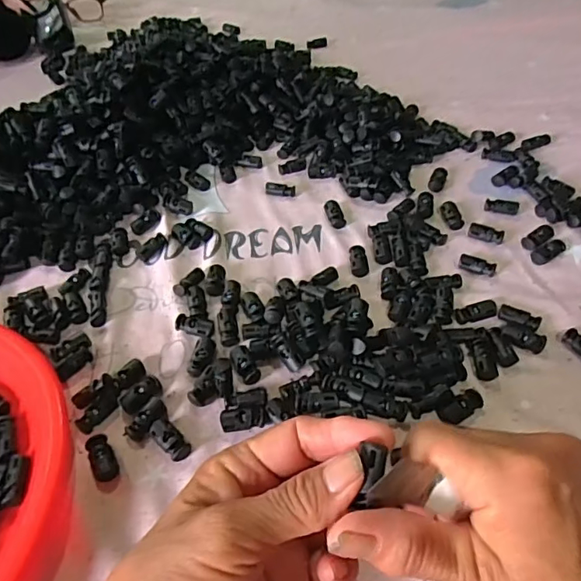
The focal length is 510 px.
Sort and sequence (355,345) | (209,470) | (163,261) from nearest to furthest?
1. (209,470)
2. (355,345)
3. (163,261)

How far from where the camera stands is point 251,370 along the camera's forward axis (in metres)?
0.341

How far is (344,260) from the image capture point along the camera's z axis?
411mm

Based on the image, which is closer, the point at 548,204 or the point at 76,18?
the point at 548,204

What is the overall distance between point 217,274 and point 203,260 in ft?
0.096

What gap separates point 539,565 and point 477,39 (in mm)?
670

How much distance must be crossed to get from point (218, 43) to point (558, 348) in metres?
0.447

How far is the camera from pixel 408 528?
0.191 metres

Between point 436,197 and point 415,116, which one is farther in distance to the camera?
point 415,116

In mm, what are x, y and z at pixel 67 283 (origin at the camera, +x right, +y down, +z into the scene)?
(-173, -6, 400)

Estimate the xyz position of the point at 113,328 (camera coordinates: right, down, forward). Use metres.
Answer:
(-0.129, 0.027, 0.373)

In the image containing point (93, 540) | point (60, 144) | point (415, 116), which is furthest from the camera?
point (415, 116)

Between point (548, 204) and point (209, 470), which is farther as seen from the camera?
point (548, 204)

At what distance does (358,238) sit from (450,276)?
0.267 ft

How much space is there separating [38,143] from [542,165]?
1.508ft

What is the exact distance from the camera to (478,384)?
1.085ft

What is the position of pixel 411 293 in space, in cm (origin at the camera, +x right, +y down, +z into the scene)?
(8.8, 0.2, 37.5)

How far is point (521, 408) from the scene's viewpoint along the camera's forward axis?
0.320 meters

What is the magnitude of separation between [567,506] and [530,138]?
0.406 m

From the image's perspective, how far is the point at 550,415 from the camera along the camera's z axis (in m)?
0.316

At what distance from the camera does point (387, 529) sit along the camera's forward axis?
189 millimetres

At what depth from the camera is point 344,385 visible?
0.327m

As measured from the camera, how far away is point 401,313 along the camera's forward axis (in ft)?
1.195
